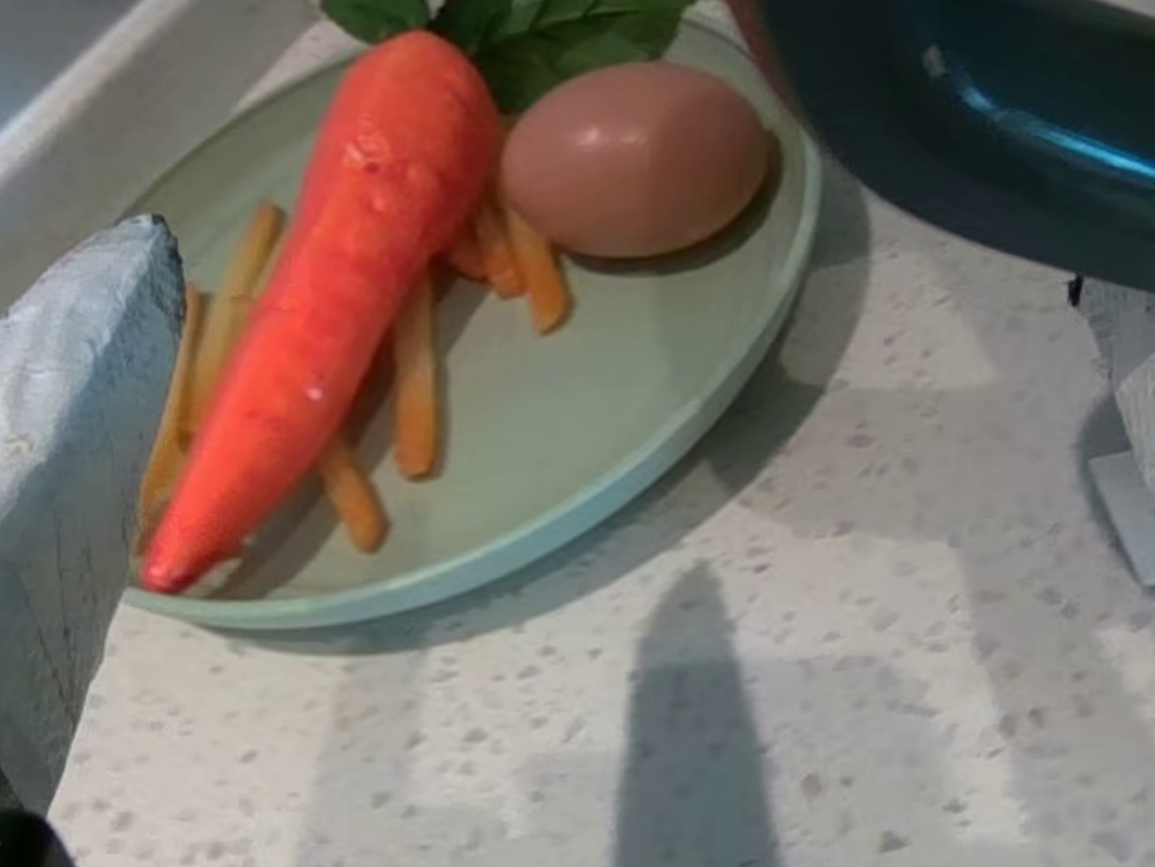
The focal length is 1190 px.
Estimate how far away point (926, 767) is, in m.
0.175
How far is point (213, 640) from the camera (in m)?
0.238
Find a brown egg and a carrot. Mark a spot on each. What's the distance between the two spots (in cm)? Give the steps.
Brown egg: at (635, 158), depth ≈ 26.5 cm
Carrot: at (349, 263), depth ≈ 26.5 cm
Difference in the image plane ≈ 6.8 cm
Depth difference = 26.5 - 26.5 = 0.0 cm
Straight-line distance = sqrt(difference in the image plane^2 + depth difference^2) = sqrt(6.8^2 + 0.0^2) = 6.8 cm
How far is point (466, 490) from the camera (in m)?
0.251
